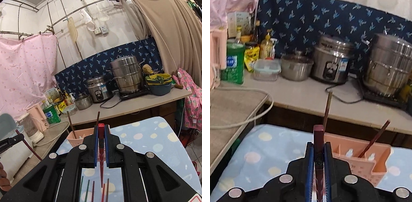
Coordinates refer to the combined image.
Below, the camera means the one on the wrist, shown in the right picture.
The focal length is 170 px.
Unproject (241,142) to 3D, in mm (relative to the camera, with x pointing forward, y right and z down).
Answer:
(496, -228, 133)

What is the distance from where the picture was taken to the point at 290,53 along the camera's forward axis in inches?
48.95

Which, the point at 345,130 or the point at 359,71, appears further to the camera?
the point at 359,71

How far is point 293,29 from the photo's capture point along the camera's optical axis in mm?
1118

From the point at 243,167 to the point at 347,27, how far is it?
1034mm

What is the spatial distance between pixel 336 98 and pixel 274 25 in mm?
743

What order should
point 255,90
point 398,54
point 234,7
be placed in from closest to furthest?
point 255,90 → point 398,54 → point 234,7

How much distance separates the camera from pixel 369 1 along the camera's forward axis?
1.028 meters

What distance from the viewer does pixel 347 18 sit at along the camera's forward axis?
1.013 meters

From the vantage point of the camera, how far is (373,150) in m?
0.372

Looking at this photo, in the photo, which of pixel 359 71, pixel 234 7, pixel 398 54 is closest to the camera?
pixel 398 54

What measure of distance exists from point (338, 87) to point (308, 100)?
10.98 inches

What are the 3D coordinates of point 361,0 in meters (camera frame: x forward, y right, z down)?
(1.036, 0.367, -0.750)

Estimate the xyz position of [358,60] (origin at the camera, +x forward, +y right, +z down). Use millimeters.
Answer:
(1151, 344, -294)

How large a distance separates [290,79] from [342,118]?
38.7cm

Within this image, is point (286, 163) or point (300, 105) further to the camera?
point (300, 105)

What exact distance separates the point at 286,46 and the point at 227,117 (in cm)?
86.7

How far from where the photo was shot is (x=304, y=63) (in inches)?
34.45

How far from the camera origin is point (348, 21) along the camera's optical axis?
1.020 metres

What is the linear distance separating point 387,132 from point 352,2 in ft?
2.823

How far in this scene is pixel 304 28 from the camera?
1.100 m

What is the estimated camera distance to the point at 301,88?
0.842 m

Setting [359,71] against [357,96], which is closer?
[357,96]
